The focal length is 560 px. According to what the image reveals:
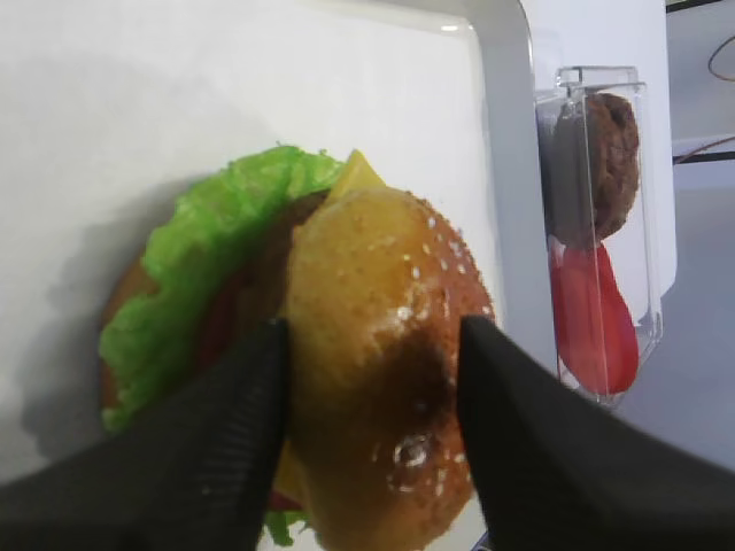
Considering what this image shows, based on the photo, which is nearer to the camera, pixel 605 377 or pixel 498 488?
pixel 498 488

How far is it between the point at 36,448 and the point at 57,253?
1.78 inches

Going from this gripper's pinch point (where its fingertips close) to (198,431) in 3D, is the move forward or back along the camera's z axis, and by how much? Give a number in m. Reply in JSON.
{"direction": "back", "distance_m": 0.047}

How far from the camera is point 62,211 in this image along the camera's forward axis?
13.5 centimetres

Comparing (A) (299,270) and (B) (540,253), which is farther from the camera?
(B) (540,253)

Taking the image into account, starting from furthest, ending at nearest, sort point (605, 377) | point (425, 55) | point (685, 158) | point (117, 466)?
point (685, 158) > point (605, 377) > point (425, 55) > point (117, 466)

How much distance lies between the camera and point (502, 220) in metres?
0.319

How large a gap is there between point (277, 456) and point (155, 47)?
112 millimetres

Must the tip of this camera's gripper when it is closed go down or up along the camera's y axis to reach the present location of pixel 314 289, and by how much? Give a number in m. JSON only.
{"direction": "up", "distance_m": 0.020}

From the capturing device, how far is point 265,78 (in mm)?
184

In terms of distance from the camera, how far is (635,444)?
0.070 m

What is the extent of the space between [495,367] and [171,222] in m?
0.080

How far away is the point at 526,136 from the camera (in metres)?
0.308

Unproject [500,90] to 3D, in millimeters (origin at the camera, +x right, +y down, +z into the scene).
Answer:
(70, -86, 303)

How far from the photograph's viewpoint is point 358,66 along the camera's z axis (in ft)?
0.722

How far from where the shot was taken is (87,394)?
14.0cm

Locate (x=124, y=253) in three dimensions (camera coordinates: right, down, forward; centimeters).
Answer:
(-6.4, 0.1, 14.7)

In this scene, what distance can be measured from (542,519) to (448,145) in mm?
221

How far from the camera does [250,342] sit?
104mm

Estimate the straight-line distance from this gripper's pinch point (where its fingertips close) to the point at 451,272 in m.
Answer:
0.028

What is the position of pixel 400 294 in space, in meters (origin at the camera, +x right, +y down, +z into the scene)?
(0.006, 0.009, 0.107)

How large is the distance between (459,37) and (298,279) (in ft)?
0.699

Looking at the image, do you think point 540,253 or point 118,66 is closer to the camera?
point 118,66

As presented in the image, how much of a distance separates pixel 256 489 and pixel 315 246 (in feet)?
0.149

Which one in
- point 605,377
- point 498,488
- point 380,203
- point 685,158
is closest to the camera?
point 498,488

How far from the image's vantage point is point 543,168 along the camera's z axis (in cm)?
32.0

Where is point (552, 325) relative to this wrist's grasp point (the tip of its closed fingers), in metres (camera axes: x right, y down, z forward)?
(0.104, 0.016, 0.200)
